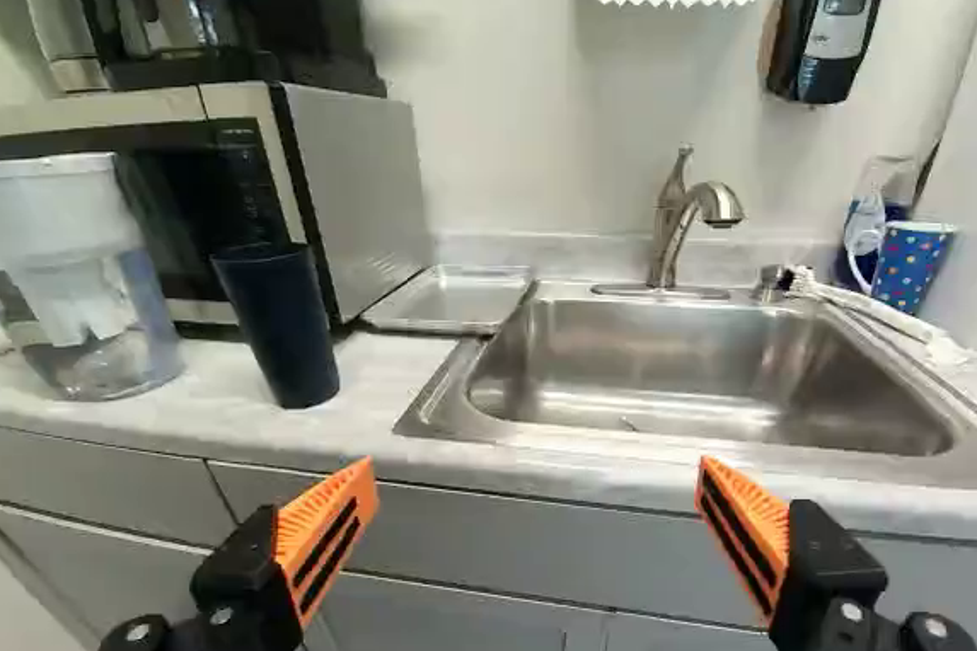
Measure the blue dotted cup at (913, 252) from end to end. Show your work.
Actual size ~ 13.3 cm
Endpoints: (895, 307), (923, 222)
Size in the image = sqrt((923 - 895)**2 + (307 - 222)**2) = 89 px
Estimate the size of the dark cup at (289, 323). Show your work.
Actual size ~ 18.0 cm
Endpoints: (255, 244), (324, 400)
Size in the image = sqrt((324 - 255)**2 + (400 - 244)**2) = 171 px
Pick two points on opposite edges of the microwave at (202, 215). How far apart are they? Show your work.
Actual size ~ 30.4 cm
Endpoints: (202, 86), (202, 322)
Size in the image = 322 - 86 = 236 px
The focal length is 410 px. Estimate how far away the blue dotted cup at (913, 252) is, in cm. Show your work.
Distance from the camera = focal length * actual size / size in the image = 410 * 13.3 / 89 = 61.3 cm
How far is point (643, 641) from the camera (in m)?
0.468
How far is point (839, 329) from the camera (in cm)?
64.1
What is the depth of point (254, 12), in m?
0.512
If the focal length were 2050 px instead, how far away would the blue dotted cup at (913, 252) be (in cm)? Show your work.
Distance from the camera = focal length * actual size / size in the image = 2050 * 13.3 / 89 = 306.3 cm
